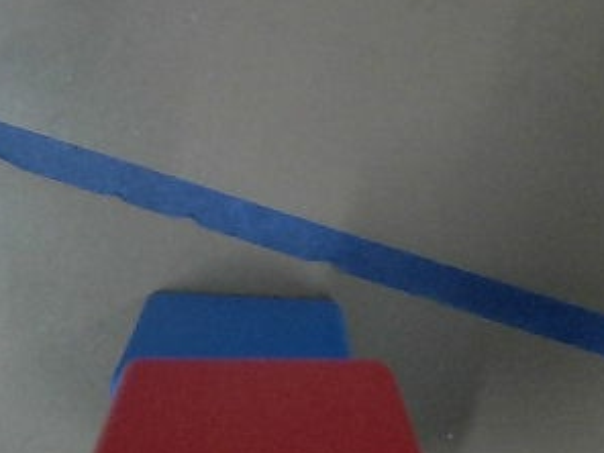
Which has the larger distance to the camera, the point at (143, 94) or the point at (117, 437)? Return JSON.
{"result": "point at (143, 94)"}
What's the depth of the point at (294, 256) in this frame? Measure in m. Return JSON.
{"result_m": 0.235}
Please determine how far apart the point at (560, 449) and the point at (117, 437) are. Measure in m. Return JSON.
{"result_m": 0.142}
Give the depth of the point at (425, 270) relative to the camera. Measure in m. Return JSON.
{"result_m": 0.236}
Let me know the depth of the point at (560, 449). Measure in m. Return JSON.
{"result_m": 0.250}
I'd like the distance from the camera to the point at (535, 235). Measure in m. Return JSON.
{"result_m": 0.234}
